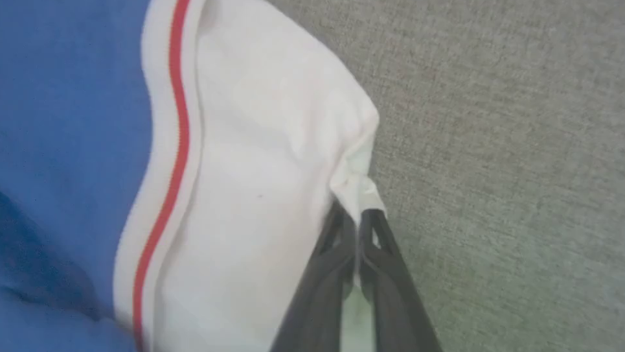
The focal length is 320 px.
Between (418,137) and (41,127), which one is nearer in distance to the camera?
(418,137)

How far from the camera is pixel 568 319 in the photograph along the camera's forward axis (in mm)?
82

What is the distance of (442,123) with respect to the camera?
0.304 feet

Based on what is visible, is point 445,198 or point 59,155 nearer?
point 445,198

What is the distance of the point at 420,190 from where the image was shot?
0.09m

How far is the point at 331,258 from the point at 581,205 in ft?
0.24

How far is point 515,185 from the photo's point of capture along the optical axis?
8.7 centimetres

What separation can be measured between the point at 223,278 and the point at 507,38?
0.11 metres

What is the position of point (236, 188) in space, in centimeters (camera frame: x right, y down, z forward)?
(-2.4, 0.4, 10.5)

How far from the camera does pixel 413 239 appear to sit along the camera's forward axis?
95 mm

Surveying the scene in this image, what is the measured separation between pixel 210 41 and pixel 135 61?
2.7 cm

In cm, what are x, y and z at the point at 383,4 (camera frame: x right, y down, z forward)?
(2.3, -5.4, 9.8)

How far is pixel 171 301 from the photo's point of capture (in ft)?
0.35

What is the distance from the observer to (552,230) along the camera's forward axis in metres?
0.08

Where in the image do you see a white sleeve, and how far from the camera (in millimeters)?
[254,171], 103 millimeters

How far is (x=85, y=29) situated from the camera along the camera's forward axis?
4.61 inches

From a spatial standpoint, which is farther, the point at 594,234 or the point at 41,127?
the point at 41,127

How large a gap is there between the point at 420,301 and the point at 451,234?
0.109 feet
